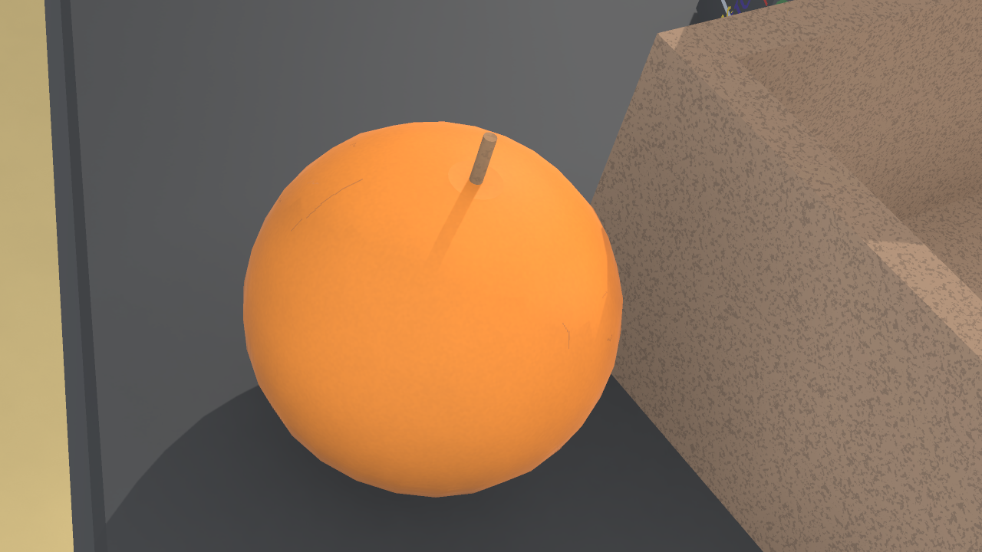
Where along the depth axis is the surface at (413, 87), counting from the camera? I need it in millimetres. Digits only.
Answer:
474
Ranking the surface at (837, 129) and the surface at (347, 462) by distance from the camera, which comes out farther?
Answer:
surface at (837, 129)
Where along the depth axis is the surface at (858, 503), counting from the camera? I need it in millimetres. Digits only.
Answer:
370
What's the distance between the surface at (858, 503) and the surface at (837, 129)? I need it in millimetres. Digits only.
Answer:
94
